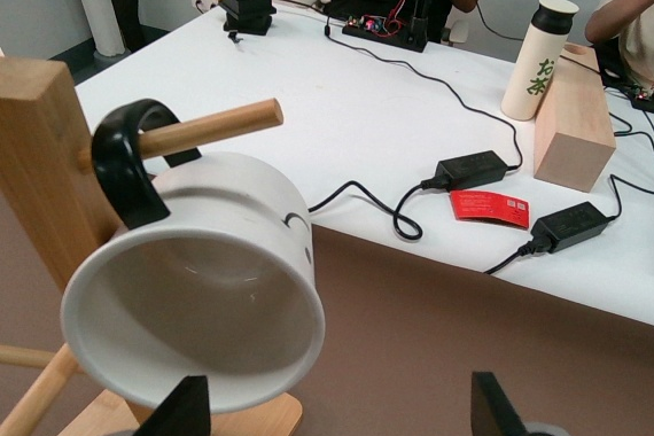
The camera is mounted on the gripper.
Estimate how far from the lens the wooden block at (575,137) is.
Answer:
68.1 centimetres
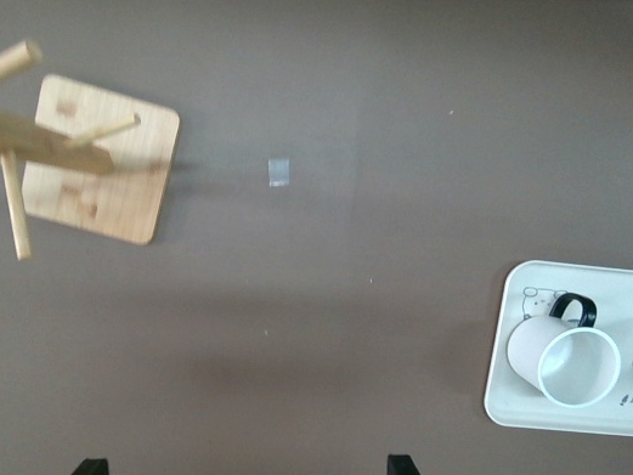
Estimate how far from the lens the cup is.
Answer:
60.8 centimetres
